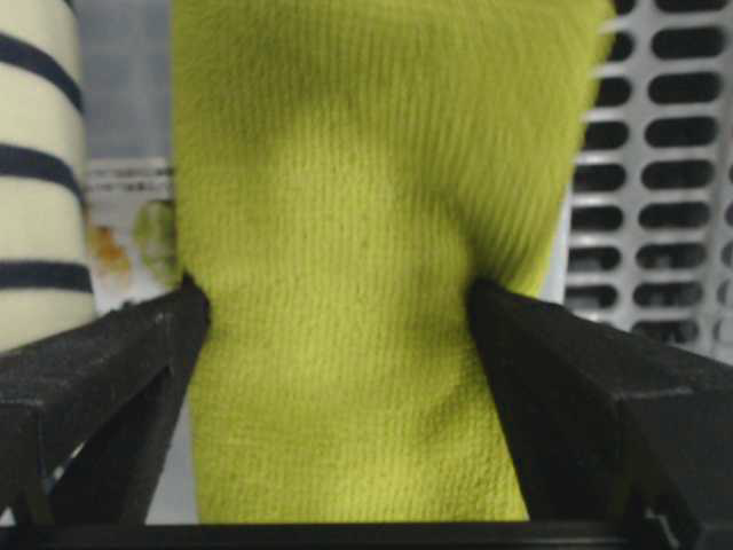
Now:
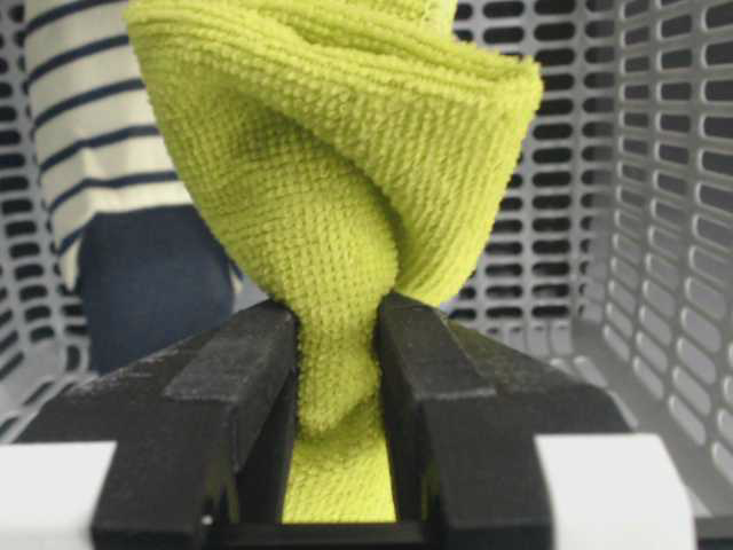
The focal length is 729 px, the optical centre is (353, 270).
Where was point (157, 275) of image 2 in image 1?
out of view
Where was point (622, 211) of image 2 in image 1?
out of view
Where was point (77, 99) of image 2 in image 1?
out of view
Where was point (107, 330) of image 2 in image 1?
out of view
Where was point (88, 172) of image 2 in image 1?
out of view
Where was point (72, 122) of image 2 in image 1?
out of view
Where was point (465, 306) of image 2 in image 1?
hidden
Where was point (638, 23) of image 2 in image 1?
out of view
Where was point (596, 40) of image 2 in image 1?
out of view
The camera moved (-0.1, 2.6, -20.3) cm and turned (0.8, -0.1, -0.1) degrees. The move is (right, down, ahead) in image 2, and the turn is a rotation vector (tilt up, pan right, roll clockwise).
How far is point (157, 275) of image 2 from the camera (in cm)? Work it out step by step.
Same point in image 1: out of view, so can't triangulate
Estimated depth: about 35.4 cm
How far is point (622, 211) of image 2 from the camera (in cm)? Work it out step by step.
Same point in image 1: out of view, so can't triangulate
Estimated depth: about 39.3 cm
